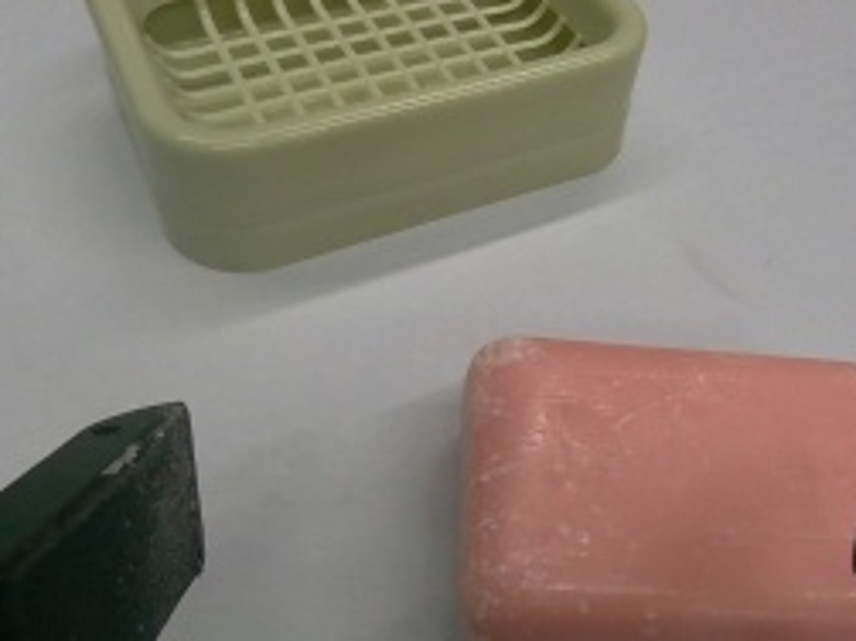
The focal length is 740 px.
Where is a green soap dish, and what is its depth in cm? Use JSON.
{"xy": [370, 103], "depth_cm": 15.2}
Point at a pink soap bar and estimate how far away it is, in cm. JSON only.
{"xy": [673, 506], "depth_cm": 11.3}
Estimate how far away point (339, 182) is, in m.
0.158
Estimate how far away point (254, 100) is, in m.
0.174
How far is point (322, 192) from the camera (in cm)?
15.9
